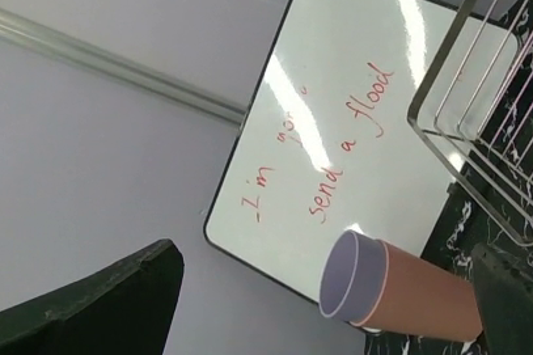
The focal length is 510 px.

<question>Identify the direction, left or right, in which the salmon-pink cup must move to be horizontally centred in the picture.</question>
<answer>left</answer>
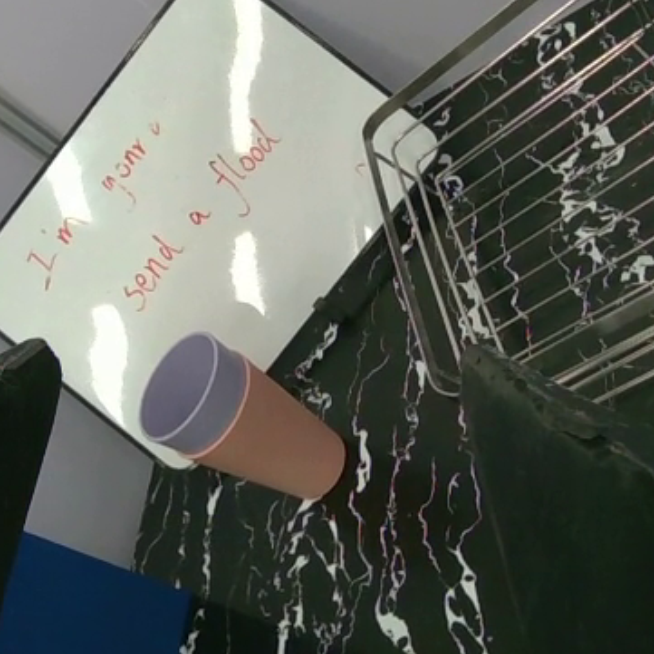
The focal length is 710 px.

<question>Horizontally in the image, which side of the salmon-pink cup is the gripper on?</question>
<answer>right</answer>
